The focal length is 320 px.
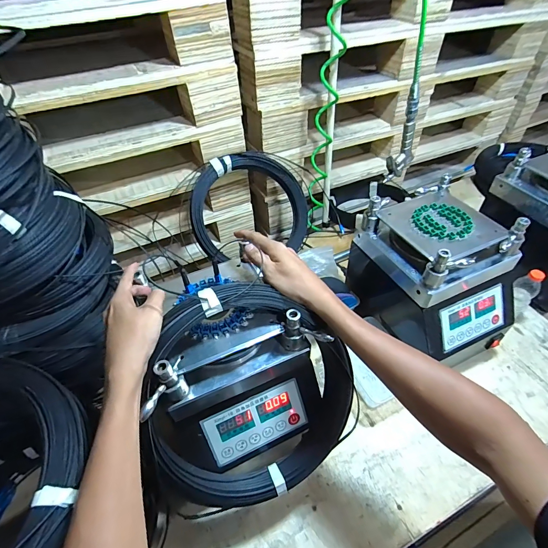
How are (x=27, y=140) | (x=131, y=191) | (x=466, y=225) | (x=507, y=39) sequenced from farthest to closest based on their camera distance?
(x=507, y=39), (x=131, y=191), (x=466, y=225), (x=27, y=140)

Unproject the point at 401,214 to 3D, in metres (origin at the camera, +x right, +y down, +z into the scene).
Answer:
(0.239, -0.109, 0.612)

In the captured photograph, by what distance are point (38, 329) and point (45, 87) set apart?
456mm

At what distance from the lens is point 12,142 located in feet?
1.648

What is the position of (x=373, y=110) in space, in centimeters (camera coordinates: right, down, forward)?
(31.1, -50.3, 105.0)

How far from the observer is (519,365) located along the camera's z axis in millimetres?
661

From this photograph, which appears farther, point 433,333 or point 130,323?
point 433,333

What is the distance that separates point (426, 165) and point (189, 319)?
1.260 m

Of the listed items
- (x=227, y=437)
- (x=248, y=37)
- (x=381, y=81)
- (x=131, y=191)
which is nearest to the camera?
(x=227, y=437)

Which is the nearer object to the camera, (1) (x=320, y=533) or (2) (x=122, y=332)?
(2) (x=122, y=332)

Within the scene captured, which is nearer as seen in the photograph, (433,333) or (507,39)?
(433,333)

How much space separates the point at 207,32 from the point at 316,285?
606 mm

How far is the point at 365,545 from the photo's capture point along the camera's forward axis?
0.464m

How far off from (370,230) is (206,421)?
454 millimetres

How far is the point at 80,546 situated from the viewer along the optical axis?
9.66 inches

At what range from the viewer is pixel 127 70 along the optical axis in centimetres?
72.6

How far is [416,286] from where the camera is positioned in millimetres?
546

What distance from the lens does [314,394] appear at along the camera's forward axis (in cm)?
50.2

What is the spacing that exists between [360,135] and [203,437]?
2.999 feet

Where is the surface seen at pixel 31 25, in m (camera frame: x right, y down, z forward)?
(-0.409, -0.416, 0.598)

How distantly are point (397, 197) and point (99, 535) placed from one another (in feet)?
3.601

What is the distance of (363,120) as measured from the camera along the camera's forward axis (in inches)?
41.31

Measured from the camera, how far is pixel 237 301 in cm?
41.6
